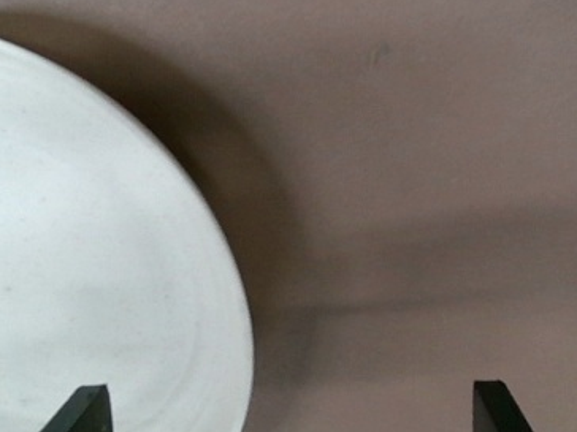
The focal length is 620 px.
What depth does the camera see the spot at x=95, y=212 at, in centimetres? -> 21.0 cm
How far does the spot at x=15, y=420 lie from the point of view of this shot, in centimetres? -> 25.8 cm
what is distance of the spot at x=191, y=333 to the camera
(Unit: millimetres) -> 217 mm
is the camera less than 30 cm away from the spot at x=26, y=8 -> yes
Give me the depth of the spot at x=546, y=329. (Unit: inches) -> 7.8 in
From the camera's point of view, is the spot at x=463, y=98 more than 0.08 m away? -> yes
